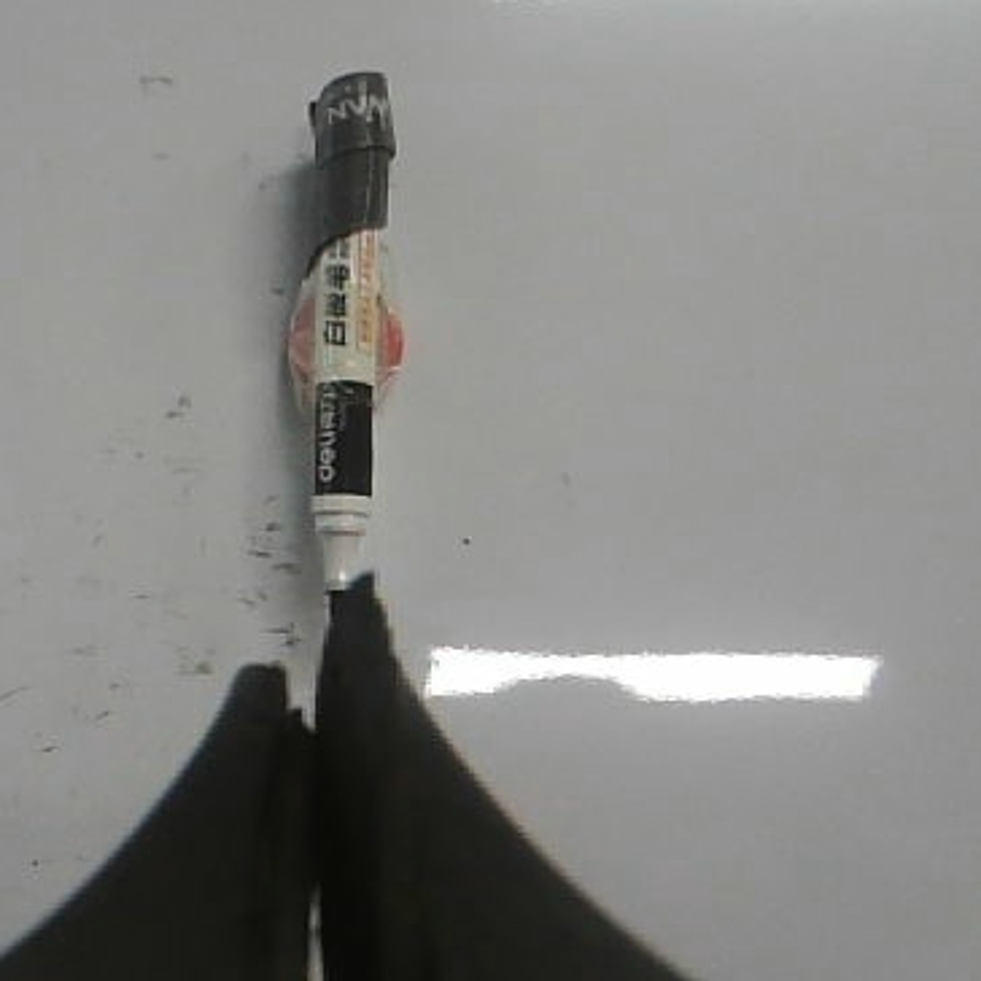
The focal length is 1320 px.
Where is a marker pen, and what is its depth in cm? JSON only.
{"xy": [357, 338], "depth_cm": 32.3}
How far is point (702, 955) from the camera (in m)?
0.32
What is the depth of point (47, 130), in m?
0.36
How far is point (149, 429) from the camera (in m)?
0.34
